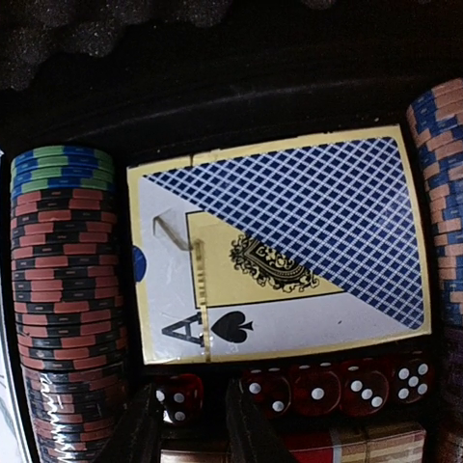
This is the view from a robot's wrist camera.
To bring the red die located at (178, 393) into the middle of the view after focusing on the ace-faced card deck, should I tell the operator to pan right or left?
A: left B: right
A
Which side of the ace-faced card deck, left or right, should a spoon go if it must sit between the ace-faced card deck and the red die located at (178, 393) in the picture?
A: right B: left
B
